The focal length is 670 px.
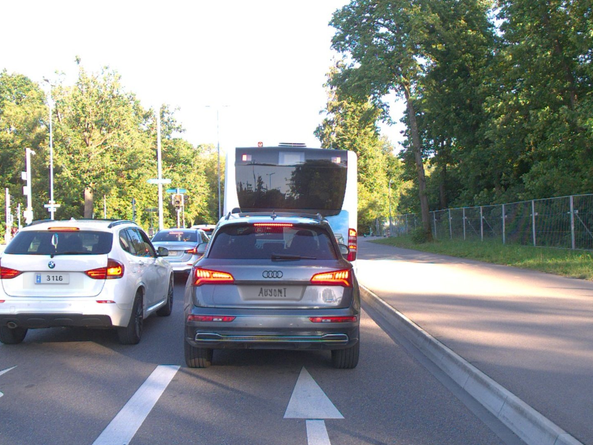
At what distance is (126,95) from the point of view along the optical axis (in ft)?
230

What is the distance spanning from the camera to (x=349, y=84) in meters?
39.1

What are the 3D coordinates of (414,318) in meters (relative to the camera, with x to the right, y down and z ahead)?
(1.74, 1.35, 9.92)

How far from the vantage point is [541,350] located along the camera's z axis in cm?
723

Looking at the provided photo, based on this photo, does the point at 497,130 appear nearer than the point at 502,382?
No

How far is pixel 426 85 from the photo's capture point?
39553mm

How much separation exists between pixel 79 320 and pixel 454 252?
21.7 meters

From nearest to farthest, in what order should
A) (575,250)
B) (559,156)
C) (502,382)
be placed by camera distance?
(502,382) < (575,250) < (559,156)

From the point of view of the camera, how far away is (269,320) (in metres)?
6.43

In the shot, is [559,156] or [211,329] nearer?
[211,329]

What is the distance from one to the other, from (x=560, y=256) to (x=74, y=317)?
1619cm

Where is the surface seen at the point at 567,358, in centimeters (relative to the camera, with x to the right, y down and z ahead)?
(274, 131, 676)

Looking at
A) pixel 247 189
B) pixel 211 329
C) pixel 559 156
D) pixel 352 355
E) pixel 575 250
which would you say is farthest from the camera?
pixel 559 156

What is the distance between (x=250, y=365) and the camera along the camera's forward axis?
6689mm

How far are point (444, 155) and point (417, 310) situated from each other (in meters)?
38.0

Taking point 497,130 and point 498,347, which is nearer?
point 498,347

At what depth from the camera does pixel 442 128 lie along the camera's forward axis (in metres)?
43.0

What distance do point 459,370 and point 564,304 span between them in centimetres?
460

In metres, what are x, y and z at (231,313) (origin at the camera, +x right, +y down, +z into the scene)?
(-0.62, 0.83, 6.42)

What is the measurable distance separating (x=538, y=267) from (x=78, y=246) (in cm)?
1408

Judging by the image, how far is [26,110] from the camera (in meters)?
79.1

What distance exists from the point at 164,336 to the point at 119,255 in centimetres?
174

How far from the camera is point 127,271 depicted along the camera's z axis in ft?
26.5
